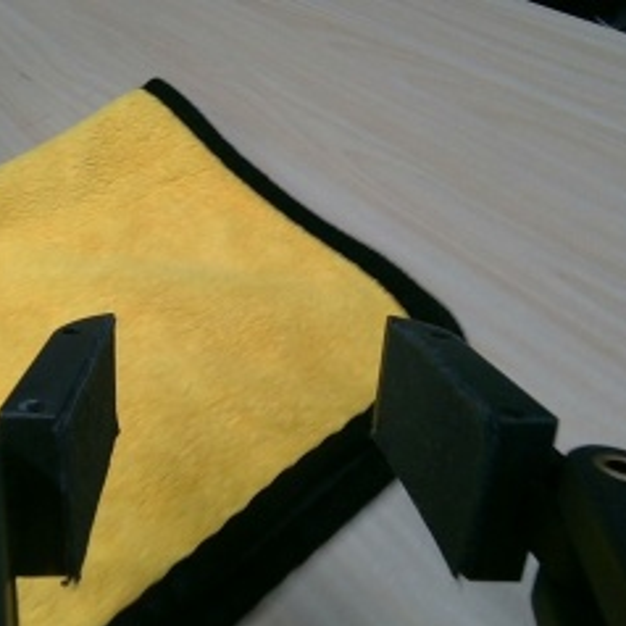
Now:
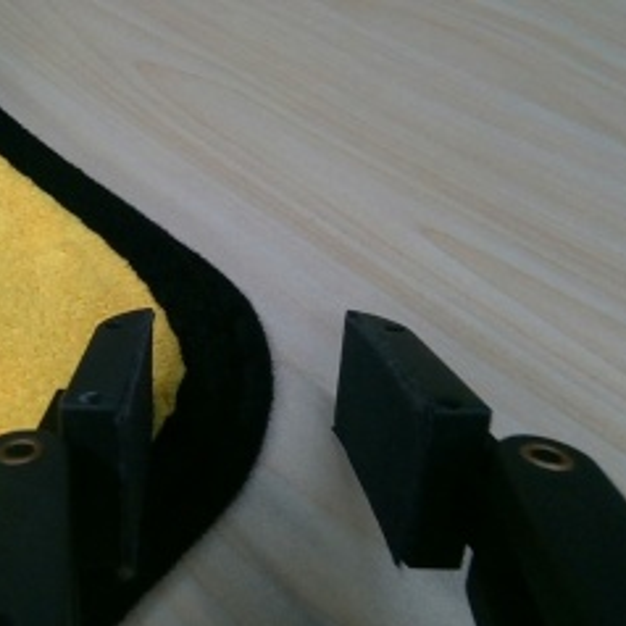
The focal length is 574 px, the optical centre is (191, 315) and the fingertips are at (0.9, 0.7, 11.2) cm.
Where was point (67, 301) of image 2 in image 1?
[342, 299]
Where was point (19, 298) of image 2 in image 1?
[311, 296]
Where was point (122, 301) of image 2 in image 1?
[377, 302]
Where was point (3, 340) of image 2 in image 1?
[308, 319]
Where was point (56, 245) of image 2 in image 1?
[328, 268]
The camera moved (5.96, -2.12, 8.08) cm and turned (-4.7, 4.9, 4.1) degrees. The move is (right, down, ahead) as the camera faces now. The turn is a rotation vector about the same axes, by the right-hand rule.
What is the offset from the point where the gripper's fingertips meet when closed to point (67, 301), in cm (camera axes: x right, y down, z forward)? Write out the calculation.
In image 1: (342, 299)
Lens distortion: small
Without the rotation = (342, 299) rotated by (4.7, -4.9, -4.1) degrees = (288, 243)
Shift in x = 288 - 67 = 221 px
Pixels from centre = 288 - 191 = 97 px
Depth = (focal length × move right - pixels from centre × move ahead) / shift = (574 × 5.96 - 97 × 8.08) / 221 = (3421.04 - 783.76) / 221 = 2637.28 / 221 = 11.9 cm
Right of the camera = (x - centre x) × depth / focal length = (67 - 191) × 11.9 / 574 = -2.6 cm
Down from the camera = (y - centre y) × depth / focal length = (301 - 315) × 11.9 / 574 = -0.3 cm
Offset = (right, down, depth) - fingertips = (-2.6, -0.3, 11.9) - (0.9, 0.7, 11.2) = (-3.5, -1.0, 0.7) cm
Between the fingers? maybe
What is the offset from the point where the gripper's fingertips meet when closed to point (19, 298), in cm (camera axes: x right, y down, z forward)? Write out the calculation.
In image 1: (311, 296)
Lens distortion: small
Without the rotation = (311, 296) rotated by (4.7, -4.9, -4.1) degrees = (258, 242)
Shift in x = 258 - 19 = 239 px
Pixels from centre = 258 - 191 = 67 px
Depth = (focal length × move right - pixels from centre × move ahead) / shift = (574 × 5.96 - 67 × 8.08) / 239 = (3421.04 - 541.36) / 239 = 2879.68 / 239 = 12.0 cm
Right of the camera = (x - centre x) × depth / focal length = (19 - 191) × 12.0 / 574 = -3.6 cm
Down from the camera = (y - centre y) × depth / focal length = (298 - 315) × 12.0 / 574 = -0.4 cm
Offset = (right, down, depth) - fingertips = (-3.6, -0.4, 12.0) - (0.9, 0.7, 11.2) = (-4.5, -1.1, 0.8) cm
Between the fingers? maybe
